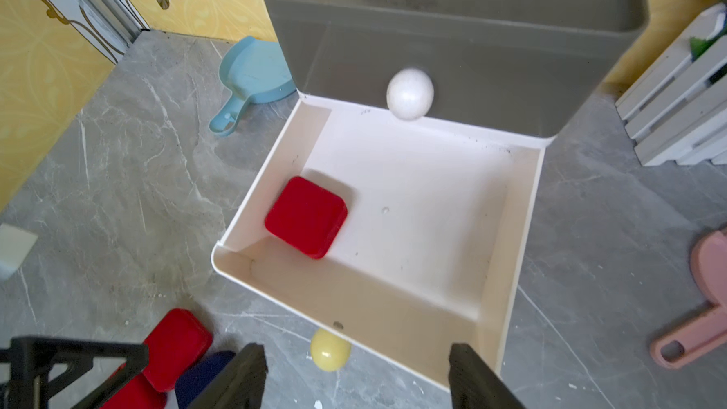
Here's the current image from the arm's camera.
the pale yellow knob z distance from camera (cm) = 19
